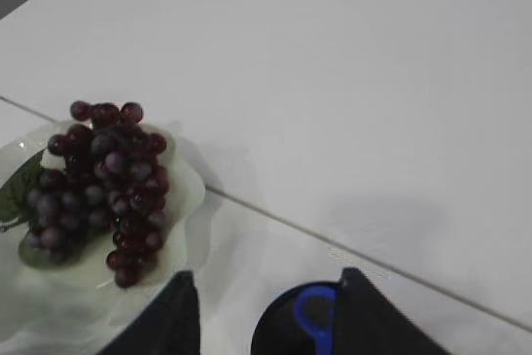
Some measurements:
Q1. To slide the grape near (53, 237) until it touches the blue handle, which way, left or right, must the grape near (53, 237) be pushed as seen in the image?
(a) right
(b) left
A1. (a)

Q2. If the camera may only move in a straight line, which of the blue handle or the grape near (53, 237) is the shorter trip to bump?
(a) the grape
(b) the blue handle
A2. (b)

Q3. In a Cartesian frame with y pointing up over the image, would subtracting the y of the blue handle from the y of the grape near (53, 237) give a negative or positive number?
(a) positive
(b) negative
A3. (a)

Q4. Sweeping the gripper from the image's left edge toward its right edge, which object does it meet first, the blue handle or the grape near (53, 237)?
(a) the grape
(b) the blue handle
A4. (a)

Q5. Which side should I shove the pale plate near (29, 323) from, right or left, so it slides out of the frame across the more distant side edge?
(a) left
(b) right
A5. (a)

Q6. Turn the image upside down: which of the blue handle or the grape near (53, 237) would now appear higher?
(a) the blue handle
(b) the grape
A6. (a)

